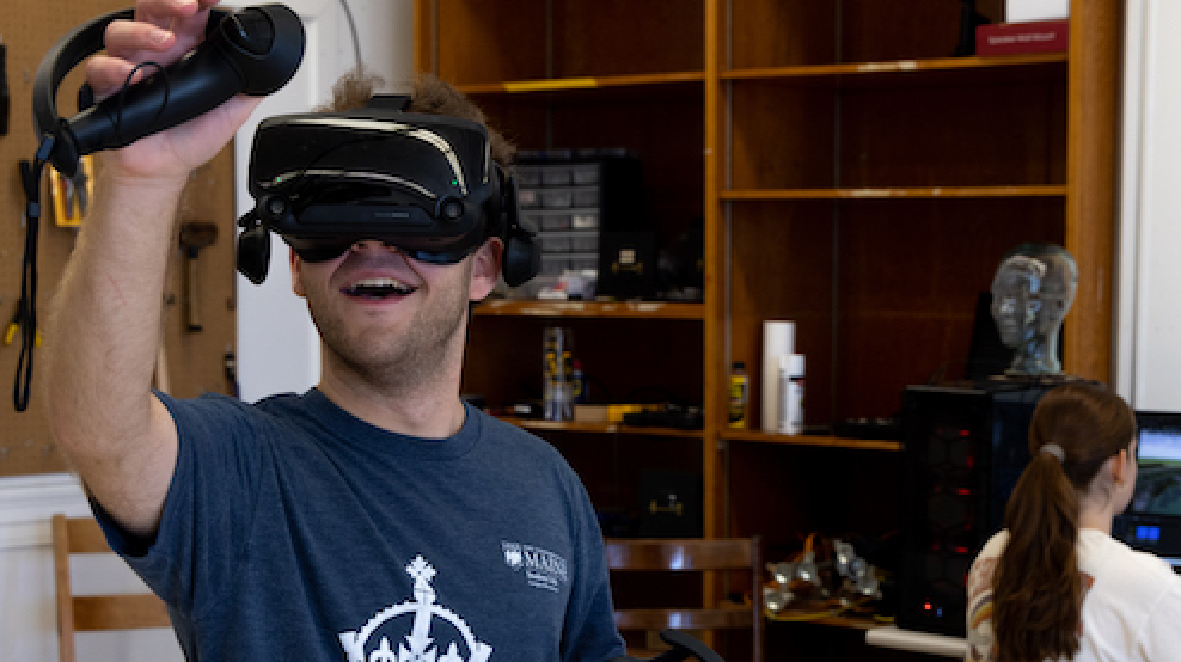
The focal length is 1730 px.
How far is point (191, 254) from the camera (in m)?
4.762
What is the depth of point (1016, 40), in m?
4.000
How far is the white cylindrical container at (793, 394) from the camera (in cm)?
444.9
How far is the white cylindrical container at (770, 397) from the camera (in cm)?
447.9
